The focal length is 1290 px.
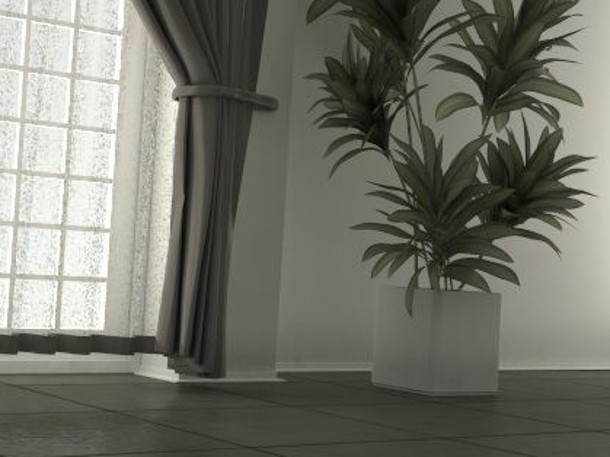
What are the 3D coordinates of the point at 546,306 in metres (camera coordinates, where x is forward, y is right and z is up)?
(5.83, 1.08, -0.35)

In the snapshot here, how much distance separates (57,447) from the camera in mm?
2696

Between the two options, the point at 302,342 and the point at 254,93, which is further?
the point at 302,342

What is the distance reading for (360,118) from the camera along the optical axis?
179 inches

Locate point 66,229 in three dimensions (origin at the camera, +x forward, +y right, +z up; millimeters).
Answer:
(3857, -722, -2)

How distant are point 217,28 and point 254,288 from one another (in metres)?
0.95

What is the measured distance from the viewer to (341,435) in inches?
125

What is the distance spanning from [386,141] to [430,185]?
28 cm

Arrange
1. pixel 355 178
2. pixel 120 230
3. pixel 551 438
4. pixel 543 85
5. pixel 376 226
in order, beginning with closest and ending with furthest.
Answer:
pixel 551 438 → pixel 120 230 → pixel 376 226 → pixel 543 85 → pixel 355 178

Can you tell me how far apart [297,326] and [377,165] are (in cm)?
75

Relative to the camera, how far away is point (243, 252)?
440 centimetres

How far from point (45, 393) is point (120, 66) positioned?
1.04 meters

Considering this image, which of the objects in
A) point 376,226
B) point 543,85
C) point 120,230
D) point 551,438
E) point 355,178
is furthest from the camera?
point 355,178

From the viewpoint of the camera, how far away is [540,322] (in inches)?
229

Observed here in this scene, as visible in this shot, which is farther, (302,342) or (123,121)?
(302,342)

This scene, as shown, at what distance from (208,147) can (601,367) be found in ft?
9.44

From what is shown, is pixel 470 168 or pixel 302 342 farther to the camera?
pixel 302 342

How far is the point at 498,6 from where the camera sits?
4728 mm

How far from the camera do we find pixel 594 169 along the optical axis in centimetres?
603

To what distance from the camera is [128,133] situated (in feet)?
13.3

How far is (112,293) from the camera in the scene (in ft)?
13.2

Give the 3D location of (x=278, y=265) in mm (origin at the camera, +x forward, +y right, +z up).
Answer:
(4501, -92, -130)

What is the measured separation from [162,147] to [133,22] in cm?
41
